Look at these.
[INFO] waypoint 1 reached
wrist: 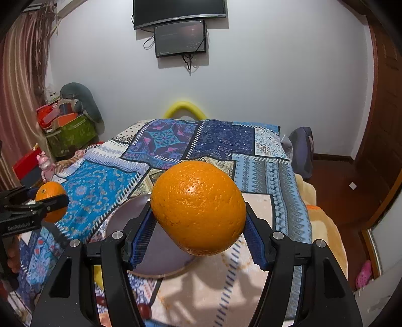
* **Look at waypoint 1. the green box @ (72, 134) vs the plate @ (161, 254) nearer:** The plate
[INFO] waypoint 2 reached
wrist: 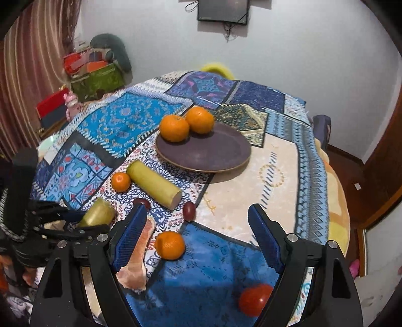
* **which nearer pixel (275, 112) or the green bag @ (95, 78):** Pixel (275, 112)
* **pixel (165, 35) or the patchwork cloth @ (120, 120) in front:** The patchwork cloth @ (120, 120)
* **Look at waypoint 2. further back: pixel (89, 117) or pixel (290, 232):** Pixel (89, 117)
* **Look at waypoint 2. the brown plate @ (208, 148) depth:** 31.9 cm
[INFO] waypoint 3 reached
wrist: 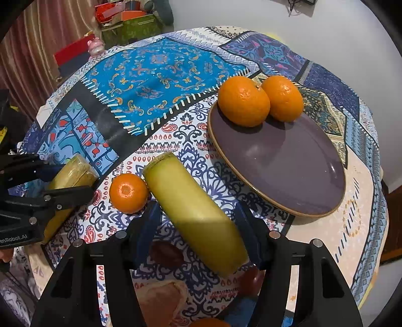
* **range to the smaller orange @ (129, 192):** 11.3 cm
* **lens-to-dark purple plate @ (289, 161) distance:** 15.4 cm
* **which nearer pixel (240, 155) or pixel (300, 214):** Pixel (300, 214)
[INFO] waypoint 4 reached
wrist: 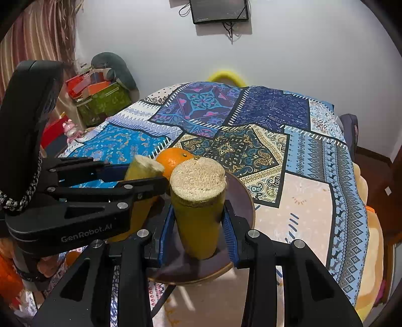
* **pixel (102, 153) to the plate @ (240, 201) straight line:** 30.3 cm
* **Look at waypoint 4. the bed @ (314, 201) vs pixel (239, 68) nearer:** The bed @ (314, 201)
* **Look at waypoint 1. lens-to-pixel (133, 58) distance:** 101.8 cm
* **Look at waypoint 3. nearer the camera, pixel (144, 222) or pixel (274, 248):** Pixel (274, 248)
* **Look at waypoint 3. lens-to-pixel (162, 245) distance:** 10.6 cm
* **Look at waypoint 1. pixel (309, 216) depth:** 25.0 cm
